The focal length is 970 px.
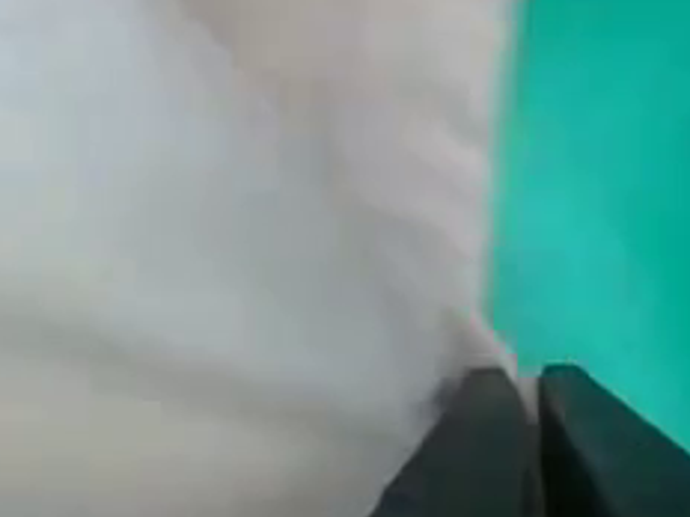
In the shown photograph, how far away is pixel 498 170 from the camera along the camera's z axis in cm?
15.6

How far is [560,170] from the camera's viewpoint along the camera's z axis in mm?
157

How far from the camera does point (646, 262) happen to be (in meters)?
0.16

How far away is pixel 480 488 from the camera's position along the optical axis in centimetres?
7.4

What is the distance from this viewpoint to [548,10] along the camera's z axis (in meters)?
0.16

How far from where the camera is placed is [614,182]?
0.520 ft

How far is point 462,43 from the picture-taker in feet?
0.50

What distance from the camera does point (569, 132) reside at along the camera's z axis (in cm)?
15.7

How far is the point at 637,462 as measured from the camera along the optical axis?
7.8 centimetres
